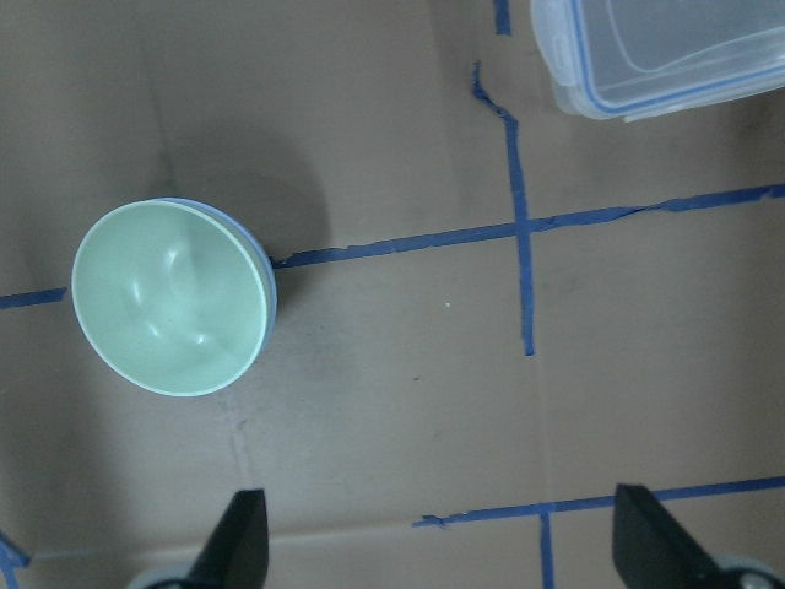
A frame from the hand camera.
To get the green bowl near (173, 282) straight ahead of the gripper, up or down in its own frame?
Up
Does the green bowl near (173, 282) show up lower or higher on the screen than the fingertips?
Higher
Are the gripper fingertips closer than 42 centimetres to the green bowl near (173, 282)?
Yep
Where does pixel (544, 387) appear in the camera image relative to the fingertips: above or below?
Above
